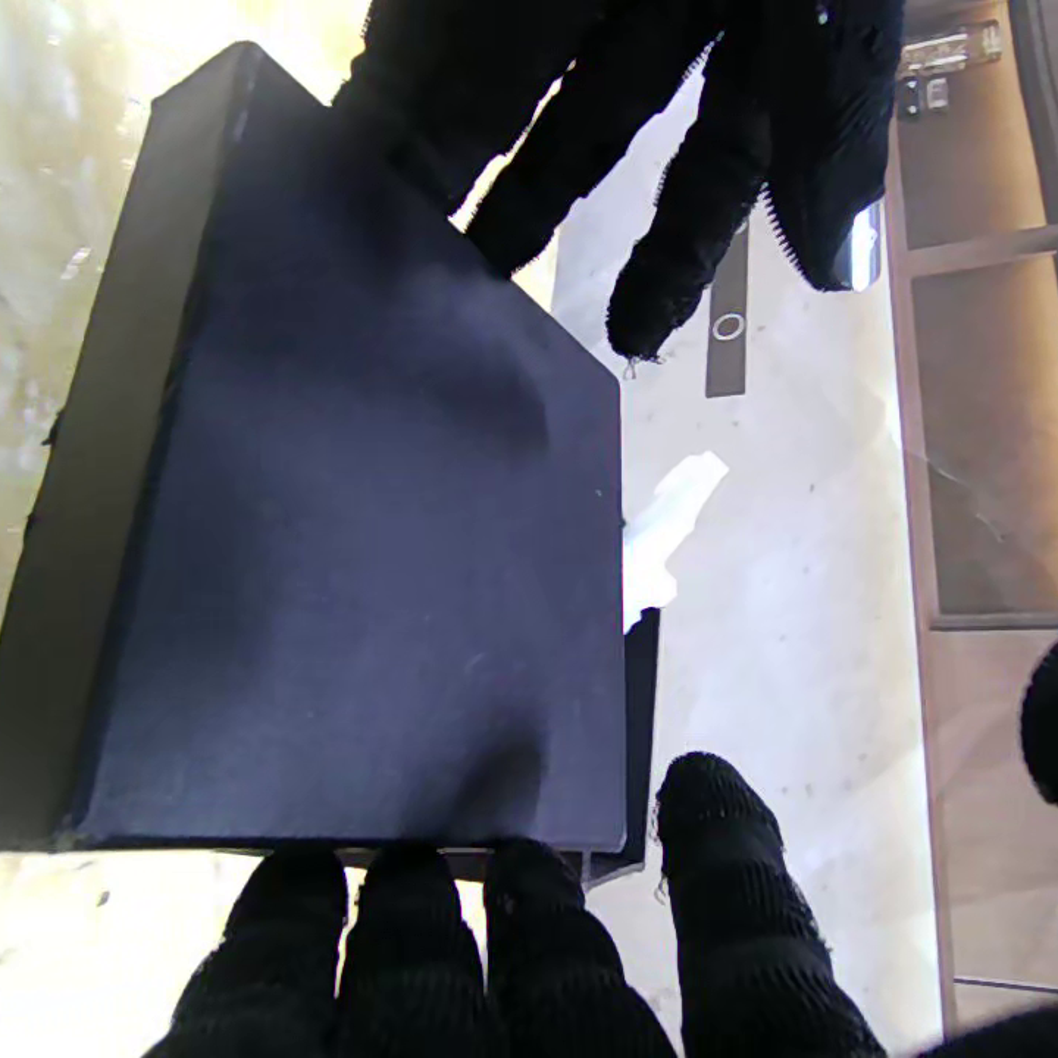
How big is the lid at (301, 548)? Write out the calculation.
True span ≈ 12.2 cm
Edge pixels: (299, 841), (306, 90)
Apparent span = √((306 - 299)² + (841 - 90)²) = 751 px
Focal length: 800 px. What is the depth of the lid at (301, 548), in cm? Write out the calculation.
Depth = focal length · true span / apparent span = 800 · 12.2 / 751 = 13.0 cm
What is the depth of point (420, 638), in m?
0.135
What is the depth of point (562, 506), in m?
0.181
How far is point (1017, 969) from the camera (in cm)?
52.0
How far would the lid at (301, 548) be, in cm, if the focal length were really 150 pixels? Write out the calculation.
Depth = focal length · true span / apparent span = 150 · 12.2 / 751 = 2.4 cm
